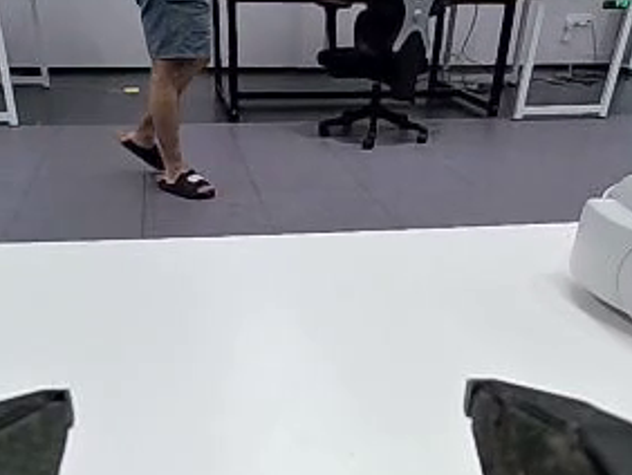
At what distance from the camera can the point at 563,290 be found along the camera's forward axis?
40.1 centimetres

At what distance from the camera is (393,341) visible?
344 millimetres

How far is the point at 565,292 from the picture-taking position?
39.8 centimetres

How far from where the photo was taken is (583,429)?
0.070 meters

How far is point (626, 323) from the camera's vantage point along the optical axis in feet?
1.214

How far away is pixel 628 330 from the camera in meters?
0.362

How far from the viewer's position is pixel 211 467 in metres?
0.254
